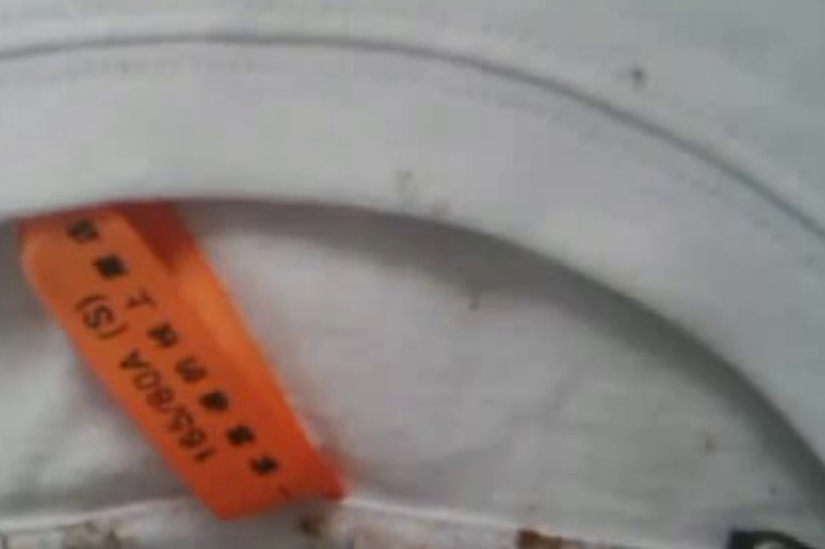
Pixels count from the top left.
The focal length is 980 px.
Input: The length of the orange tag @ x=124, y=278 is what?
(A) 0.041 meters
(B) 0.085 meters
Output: A
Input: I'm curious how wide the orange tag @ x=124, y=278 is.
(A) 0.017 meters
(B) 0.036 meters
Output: A
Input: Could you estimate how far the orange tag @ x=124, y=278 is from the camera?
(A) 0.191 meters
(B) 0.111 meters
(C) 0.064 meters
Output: B
